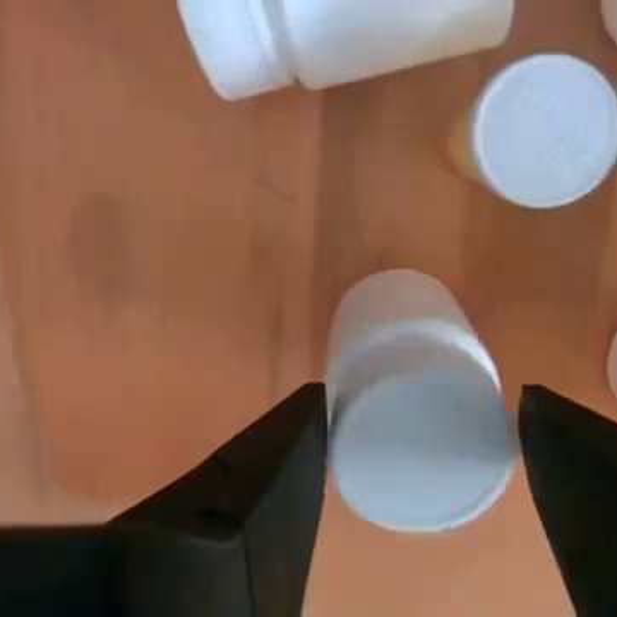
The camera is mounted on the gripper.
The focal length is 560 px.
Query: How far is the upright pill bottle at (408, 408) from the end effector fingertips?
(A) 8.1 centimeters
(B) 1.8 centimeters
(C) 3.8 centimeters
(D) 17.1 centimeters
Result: B
